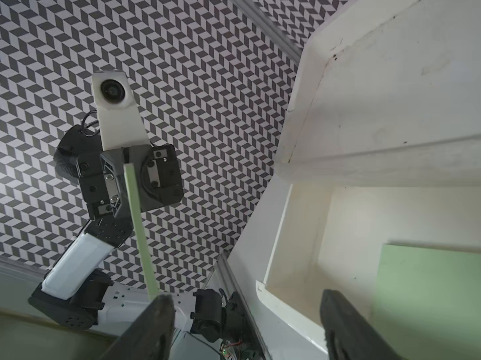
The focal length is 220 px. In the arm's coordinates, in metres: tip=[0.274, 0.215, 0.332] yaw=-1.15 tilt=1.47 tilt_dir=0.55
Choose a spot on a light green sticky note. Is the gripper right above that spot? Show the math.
Light green sticky note: at (441, 311)
Where the gripper would land: (342, 346)
Gap right in the image ≈ 0.040 m
Gap up in the image ≈ 0.023 m
Image right, in the arm's axes = (cos(yaw), sin(yaw)) = (cos(-1.15), sin(-1.15)) = (0.408, -0.913)
Image up, in the arm's axes = (-sin(yaw), cos(yaw)) = (0.913, 0.408)
Move = gap right * image right + gap up * image up = 0.040 * (0.408, -0.913) + 0.023 * (0.913, 0.408) = (0.037, -0.027) m
Goal = tip + move = (0.274, 0.215) + (0.037, -0.027) = (0.311, 0.188) m
Length of the move = sqrt(0.037^2 + (-0.027)^2) = 0.046 m
Lined up (within 0.02 m)? 0.046 >= 0.02, so no
